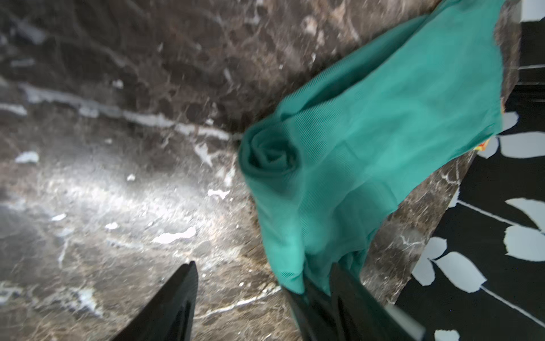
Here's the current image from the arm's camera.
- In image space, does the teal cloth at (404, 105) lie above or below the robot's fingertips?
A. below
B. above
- B
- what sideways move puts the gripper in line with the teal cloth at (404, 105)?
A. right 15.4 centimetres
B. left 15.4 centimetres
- A
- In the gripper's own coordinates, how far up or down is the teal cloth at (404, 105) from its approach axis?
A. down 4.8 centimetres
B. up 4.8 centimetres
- B
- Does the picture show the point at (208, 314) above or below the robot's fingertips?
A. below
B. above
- A
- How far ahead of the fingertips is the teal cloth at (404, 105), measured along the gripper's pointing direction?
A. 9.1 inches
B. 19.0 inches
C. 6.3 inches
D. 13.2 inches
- C
